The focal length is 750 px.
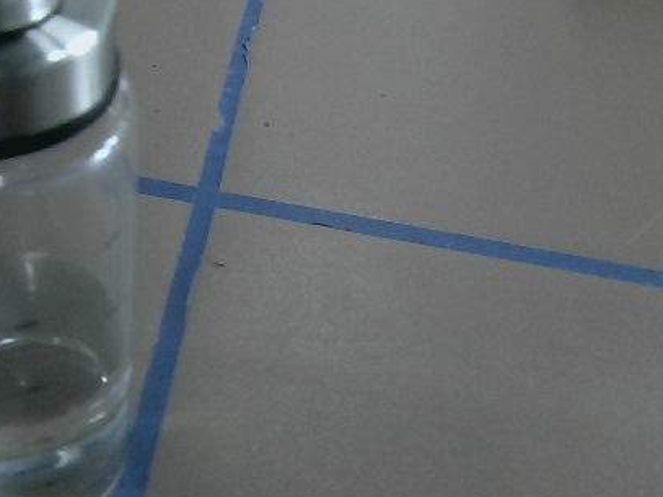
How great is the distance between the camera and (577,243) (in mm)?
366

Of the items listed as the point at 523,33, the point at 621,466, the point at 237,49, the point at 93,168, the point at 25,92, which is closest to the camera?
the point at 25,92

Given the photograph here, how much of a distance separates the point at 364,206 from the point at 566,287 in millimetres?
98

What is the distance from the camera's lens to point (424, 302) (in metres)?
0.32

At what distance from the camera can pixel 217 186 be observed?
1.117 feet

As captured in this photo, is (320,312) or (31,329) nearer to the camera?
(31,329)

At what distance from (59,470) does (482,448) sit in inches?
5.94

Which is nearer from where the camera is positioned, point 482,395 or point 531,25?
point 482,395

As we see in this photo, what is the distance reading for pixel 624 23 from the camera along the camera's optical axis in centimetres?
52.3

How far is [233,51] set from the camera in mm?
411

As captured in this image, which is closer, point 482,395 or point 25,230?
point 25,230

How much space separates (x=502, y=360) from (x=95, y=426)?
0.17 meters

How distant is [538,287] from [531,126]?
0.12m

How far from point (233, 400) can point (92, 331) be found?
0.328ft

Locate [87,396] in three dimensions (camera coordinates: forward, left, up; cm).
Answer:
(19.4, 6.3, -3.8)

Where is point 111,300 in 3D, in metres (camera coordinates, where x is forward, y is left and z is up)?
(0.182, 0.054, -0.013)

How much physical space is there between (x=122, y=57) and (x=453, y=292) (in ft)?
0.69

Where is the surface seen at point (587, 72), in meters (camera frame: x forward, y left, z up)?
(0.471, -0.158, 0.109)

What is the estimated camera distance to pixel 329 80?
1.351 feet

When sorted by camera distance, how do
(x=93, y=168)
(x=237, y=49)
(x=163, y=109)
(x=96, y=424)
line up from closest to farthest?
(x=93, y=168) < (x=96, y=424) < (x=163, y=109) < (x=237, y=49)

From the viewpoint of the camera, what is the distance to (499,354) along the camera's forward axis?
31.1 centimetres

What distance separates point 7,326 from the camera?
0.16m

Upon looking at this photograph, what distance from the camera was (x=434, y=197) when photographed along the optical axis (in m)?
0.37
